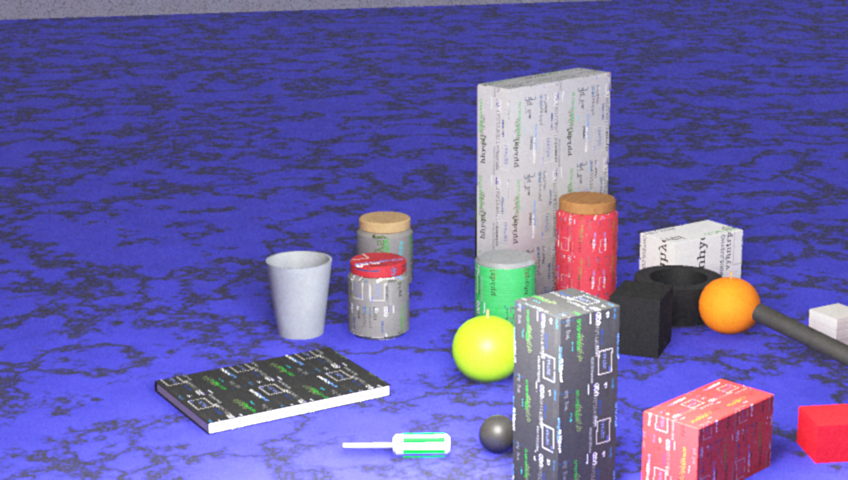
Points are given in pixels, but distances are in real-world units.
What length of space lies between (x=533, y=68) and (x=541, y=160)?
1.968 metres

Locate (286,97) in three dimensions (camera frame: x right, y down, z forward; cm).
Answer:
(-31.7, -32.8, 360.8)

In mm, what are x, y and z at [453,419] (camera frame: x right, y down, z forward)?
(32, 193, 1683)

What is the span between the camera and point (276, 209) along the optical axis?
2583mm

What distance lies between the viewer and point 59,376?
1817 millimetres

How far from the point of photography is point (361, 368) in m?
1.801

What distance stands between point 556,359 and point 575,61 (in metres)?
2.759

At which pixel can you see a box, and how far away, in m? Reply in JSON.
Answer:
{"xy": [709, 434], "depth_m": 1.468}

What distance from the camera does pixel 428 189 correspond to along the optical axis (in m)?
2.717

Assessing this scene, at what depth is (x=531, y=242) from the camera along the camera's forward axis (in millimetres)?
2087

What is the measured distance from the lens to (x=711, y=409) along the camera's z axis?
4.918 feet

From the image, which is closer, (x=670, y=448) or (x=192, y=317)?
(x=670, y=448)

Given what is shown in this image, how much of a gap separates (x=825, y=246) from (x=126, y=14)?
10.661 feet

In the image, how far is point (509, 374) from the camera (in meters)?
1.776

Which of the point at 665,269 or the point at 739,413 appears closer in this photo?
the point at 739,413

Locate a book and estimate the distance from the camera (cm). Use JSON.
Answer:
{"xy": [270, 389], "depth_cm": 173.7}

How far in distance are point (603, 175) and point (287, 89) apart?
167.4 cm

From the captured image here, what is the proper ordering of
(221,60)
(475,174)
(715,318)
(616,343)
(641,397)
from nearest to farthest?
(616,343), (641,397), (715,318), (475,174), (221,60)

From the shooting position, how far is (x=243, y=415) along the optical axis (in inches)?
65.42
